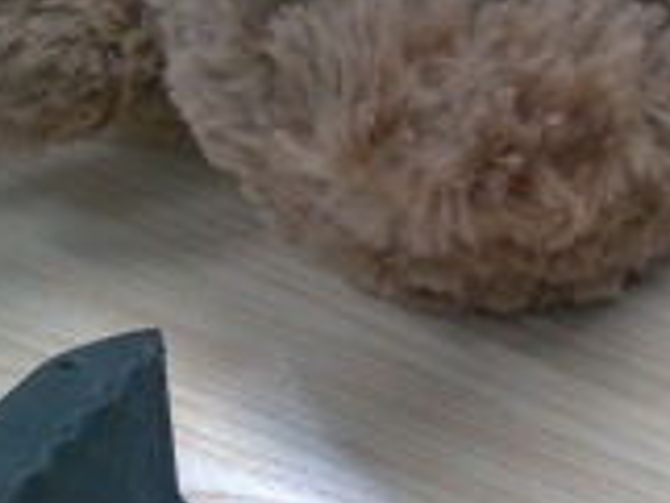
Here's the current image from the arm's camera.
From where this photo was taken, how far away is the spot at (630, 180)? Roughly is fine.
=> About 0.15m.
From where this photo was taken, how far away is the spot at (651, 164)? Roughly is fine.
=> About 0.15m.
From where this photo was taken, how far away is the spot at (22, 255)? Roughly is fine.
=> About 0.24m.
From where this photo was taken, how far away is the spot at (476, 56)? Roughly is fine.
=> About 0.15m.
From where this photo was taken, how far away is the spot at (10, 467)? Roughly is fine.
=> About 0.07m.
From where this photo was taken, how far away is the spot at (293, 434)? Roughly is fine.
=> About 0.17m.
